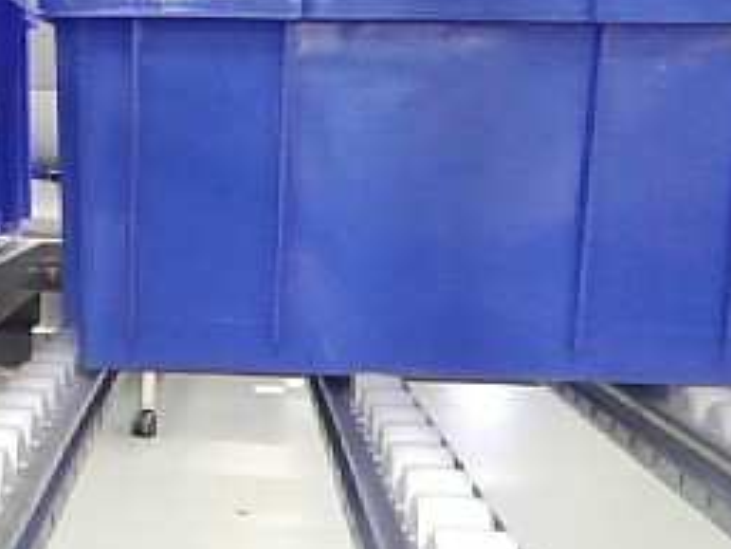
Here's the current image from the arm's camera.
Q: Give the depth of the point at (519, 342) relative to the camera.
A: That's 66.6 cm.
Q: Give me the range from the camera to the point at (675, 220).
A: It's 65.6 cm away.
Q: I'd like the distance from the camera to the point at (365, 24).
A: 62.8 cm from the camera.
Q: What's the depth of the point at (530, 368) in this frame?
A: Somewhere near 66.3 cm.
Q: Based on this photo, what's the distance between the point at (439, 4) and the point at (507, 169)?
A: About 7.8 cm.
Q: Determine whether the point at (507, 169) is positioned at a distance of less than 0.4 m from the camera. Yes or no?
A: No
